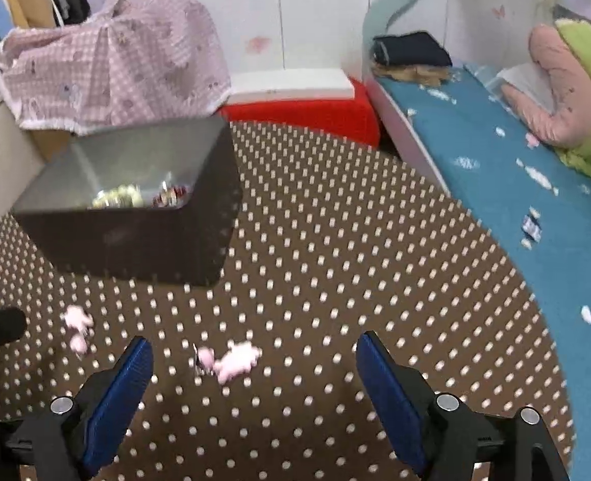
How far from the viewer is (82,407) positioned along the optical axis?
6.0 cm

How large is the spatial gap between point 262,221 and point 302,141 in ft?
0.369

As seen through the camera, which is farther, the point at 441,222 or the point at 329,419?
the point at 441,222

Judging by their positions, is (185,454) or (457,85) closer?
(185,454)

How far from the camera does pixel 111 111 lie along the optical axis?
681 millimetres

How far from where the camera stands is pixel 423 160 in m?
0.857

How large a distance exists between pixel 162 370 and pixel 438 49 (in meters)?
1.435

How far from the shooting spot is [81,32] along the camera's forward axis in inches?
21.44

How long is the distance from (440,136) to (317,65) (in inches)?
31.77

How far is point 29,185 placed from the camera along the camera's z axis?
0.546 ft

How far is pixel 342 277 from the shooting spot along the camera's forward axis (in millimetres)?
193

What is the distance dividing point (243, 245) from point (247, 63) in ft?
4.679

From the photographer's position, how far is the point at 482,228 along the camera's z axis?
21.8 cm

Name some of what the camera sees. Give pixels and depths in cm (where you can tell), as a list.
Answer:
- box (140, 233): 15.4 cm
- blue sheet (538, 207)
- pink earring (234, 359): 15.1 cm

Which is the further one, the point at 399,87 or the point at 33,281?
the point at 399,87

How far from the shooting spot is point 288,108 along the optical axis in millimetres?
1174

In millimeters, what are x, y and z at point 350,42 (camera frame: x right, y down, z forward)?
(294, -938, 1281)

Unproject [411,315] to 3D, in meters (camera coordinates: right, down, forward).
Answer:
(0.069, 0.043, 0.174)
